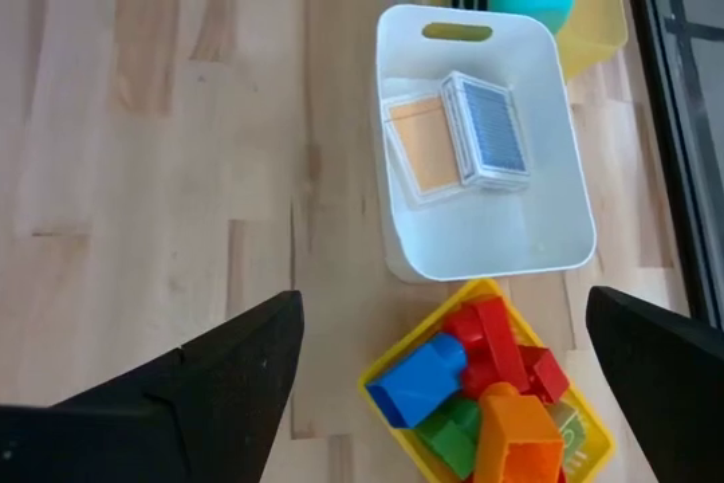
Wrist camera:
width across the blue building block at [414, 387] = 3 centimetres
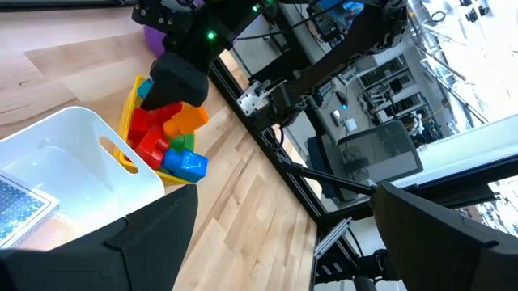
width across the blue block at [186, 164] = 4 centimetres
